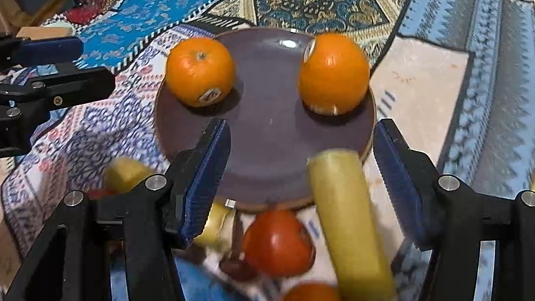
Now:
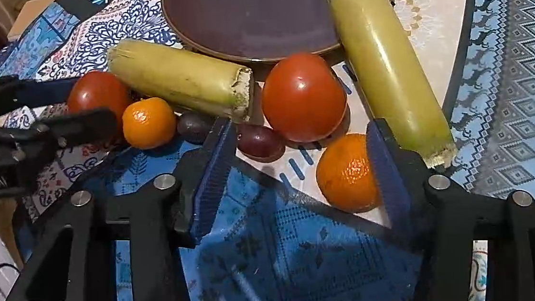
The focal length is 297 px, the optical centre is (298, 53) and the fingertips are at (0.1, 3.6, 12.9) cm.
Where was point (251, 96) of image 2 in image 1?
[233, 236]
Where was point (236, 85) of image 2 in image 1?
[221, 231]
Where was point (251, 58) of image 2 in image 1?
[236, 202]
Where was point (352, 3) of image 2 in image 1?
[328, 181]
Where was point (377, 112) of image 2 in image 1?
[337, 269]
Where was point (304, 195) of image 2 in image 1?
out of view
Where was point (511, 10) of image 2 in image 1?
[481, 167]
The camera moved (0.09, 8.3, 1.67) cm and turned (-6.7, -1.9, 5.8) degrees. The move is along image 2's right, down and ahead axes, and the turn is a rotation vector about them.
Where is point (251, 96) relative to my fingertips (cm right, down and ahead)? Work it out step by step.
Match in image 1: (233, 236)
Lens distortion: too large to triangulate
Estimated depth ≈ 16.9 cm
Right of the camera = (x − centre x) × depth ÷ focal length = (251 − 298) × 16.9 ÷ 297 = -2.7 cm
Down from the camera = (y − centre y) × depth ÷ focal length = (96 − 53) × 16.9 ÷ 297 = 2.4 cm
From the fingertips = (right, down, depth) − fingertips = (-2.7, 2.4, 16.9) − (0.1, 3.6, 12.9) = (-2.8, -1.2, 4.0) cm
Between the fingers? no
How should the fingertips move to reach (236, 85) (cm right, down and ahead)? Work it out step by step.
Match in image 1: (221, 231)
Lens distortion: too large to triangulate
Estimated depth ≈ 16.4 cm
Right of the camera = (x − centre x) × depth ÷ focal length = (236 − 298) × 16.4 ÷ 297 = -3.4 cm
Down from the camera = (y − centre y) × depth ÷ focal length = (85 − 53) × 16.4 ÷ 297 = 1.8 cm
From the fingertips = (right, down, depth) − fingertips = (-3.4, 1.8, 16.4) − (0.1, 3.6, 12.9) = (-3.5, -1.8, 3.5) cm
Between the fingers? no
